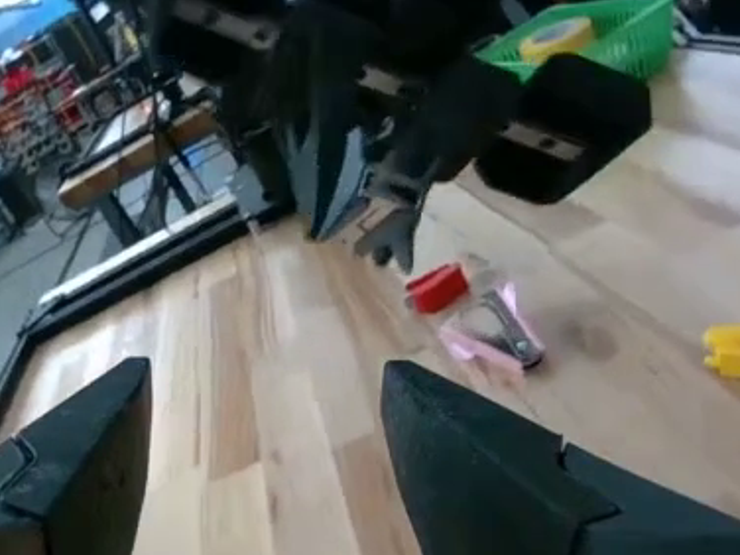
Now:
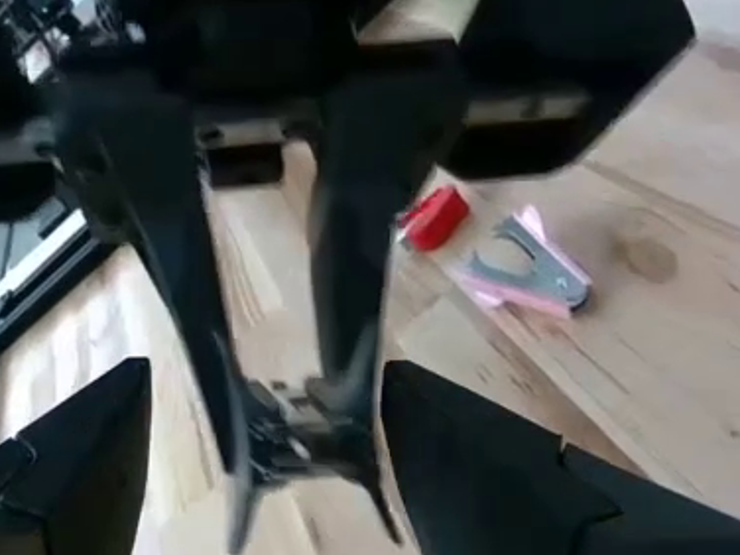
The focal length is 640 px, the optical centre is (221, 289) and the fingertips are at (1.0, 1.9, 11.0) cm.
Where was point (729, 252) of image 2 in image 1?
[658, 347]
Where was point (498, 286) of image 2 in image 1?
[472, 340]
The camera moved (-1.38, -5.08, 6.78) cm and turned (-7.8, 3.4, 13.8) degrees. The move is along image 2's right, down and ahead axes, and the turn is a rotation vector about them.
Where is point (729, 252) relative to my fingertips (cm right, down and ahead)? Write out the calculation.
In image 1: (658, 347)
Lens distortion: small
Without the rotation = (658, 347) rotated by (7.8, -3.4, -13.8) degrees = (599, 162)
Parallax in x = 599 - 729 = -130 px
Pixels from centre = 599 - 221 = 378 px
Depth = (focal length * move right - pixels from centre * move ahead) / parallax = (640 * (-1.38) - 378 * 6.78) / (-130) = (-883.2 - 2562.84) / (-130) = -3446.04 / (-130) = 26.5 cm
Right of the camera ≈ 21.3 cm
Down from the camera ≈ -1.6 cm
From the fingertips = (right, down, depth) - fingertips = (21.3, -1.6, 26.5) - (1.0, 1.9, 11.0) = (20.3, -3.5, 15.5) cm
Would closing now pinch that exact spot? no
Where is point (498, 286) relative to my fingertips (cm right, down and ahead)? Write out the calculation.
In image 1: (472, 340)
Lens distortion: small
Without the rotation = (472, 340) rotated by (7.8, -3.4, -13.8) degrees = (425, 198)
Parallax in y = 198 - 286 = -88 px
Pixels from centre = 198 - 289 = -91 px
Depth = (focal length * move down - pixels from centre * move ahead) / parallax = (640 * (-5.08) - (-91) * 6.78) / (-88) = (-3251.2 - (-616.98)) / (-88) = -2634.22 / (-88) = 29.9 cm
Right of the camera = (x - centre x) * depth / focal length = (498 - 221) * 29.9 / 640 = 12.9 cm
Down from the camera = (y - centre y) * depth / focal length = (286 - 289) * 29.9 / 640 = -0.1 cm
From the fingertips = (right, down, depth) - fingertips = (12.9, -0.1, 29.9) - (1.0, 1.9, 11.0) = (11.9, -2.0, 18.9) cm
Would closing now pinch that exact spot? no
